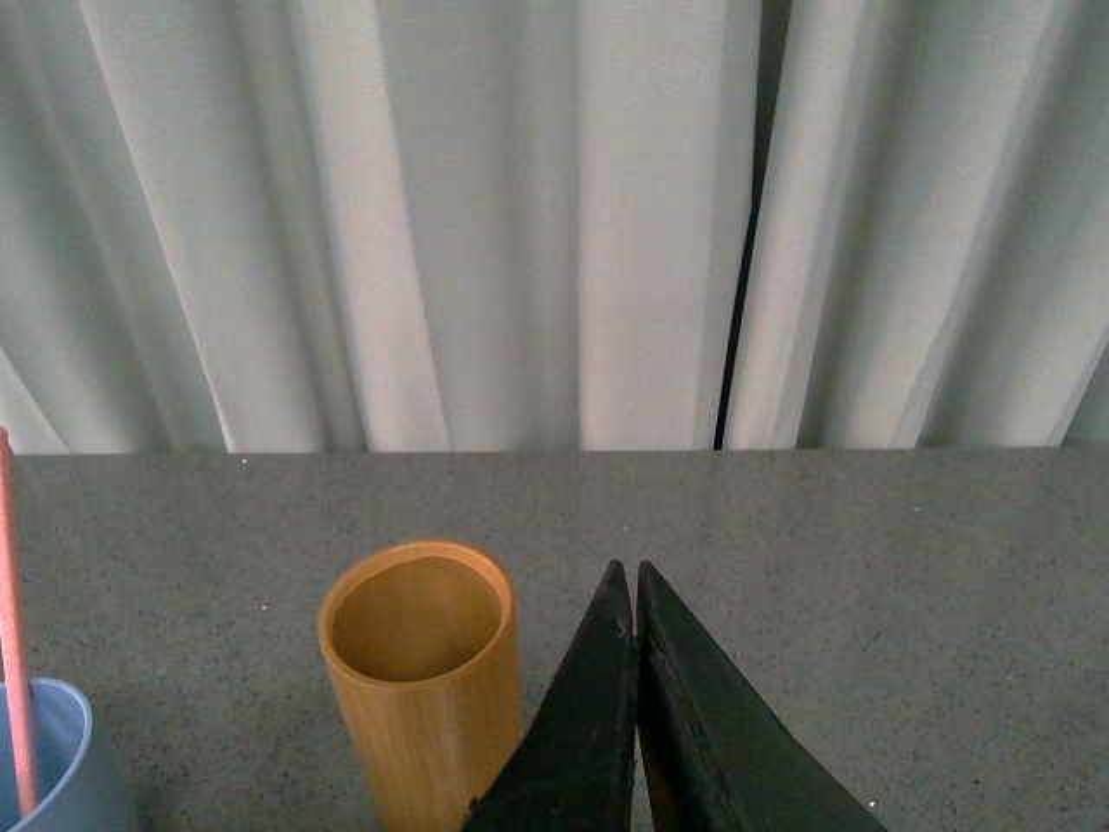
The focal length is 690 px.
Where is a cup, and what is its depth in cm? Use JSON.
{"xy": [418, 623], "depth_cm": 33.2}
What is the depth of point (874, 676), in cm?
40.9
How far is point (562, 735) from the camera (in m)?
0.067
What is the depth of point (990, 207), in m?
0.484
